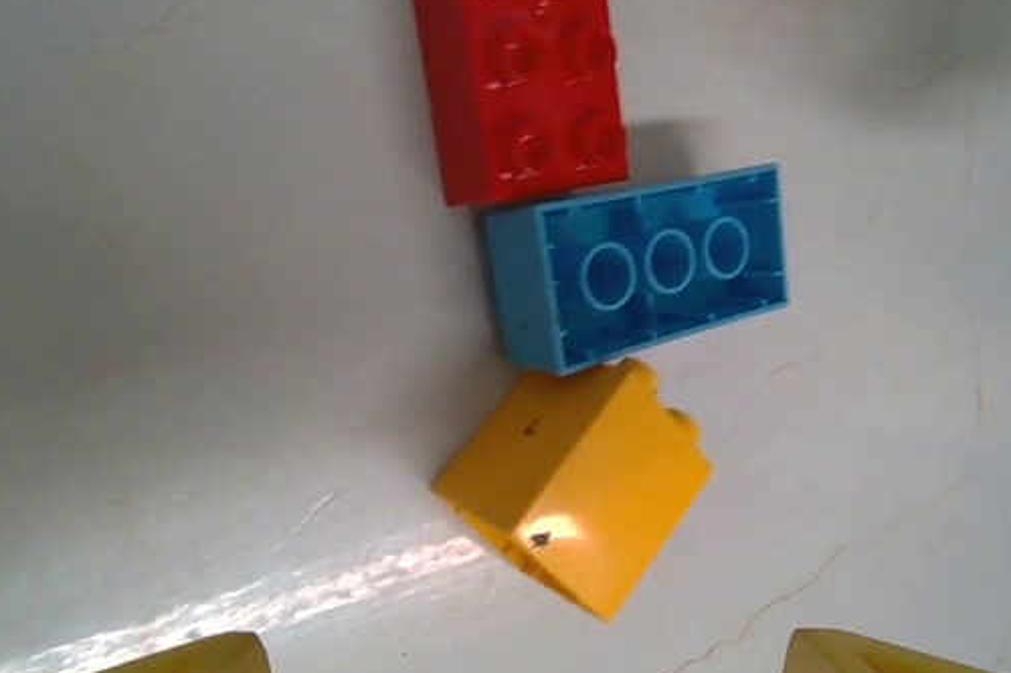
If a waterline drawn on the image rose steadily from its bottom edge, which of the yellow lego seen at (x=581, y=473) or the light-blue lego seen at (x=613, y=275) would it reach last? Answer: The light-blue lego.
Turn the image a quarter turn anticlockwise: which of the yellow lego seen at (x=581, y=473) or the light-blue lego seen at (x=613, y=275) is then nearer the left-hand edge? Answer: The light-blue lego.
